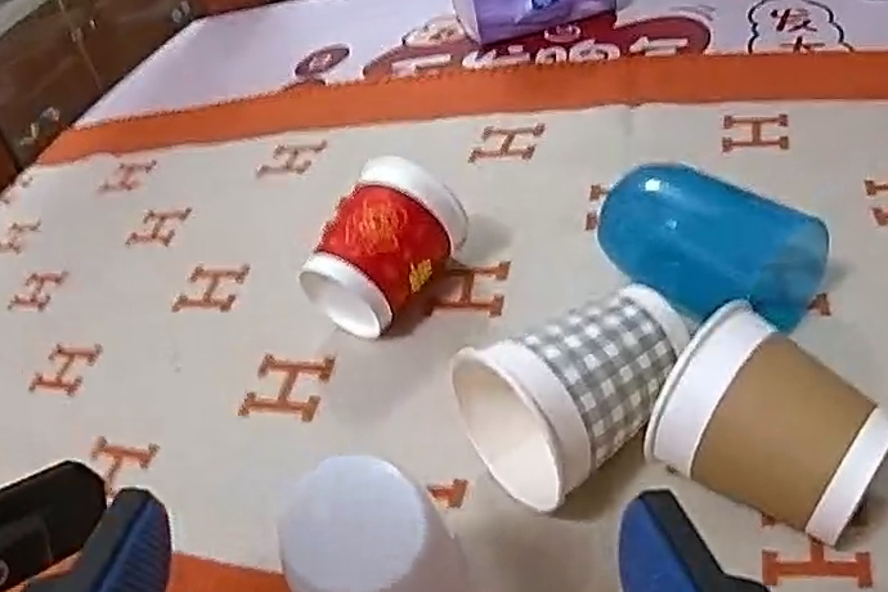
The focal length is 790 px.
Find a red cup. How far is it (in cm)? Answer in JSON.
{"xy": [384, 245], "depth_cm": 40.1}
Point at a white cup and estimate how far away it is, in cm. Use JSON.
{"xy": [388, 586], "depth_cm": 21.1}
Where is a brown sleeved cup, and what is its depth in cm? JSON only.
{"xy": [777, 436], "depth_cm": 24.9}
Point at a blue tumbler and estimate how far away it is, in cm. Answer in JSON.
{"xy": [714, 245], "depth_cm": 33.1}
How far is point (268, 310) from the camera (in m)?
0.467
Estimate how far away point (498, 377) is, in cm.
30.6
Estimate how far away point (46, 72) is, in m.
1.207
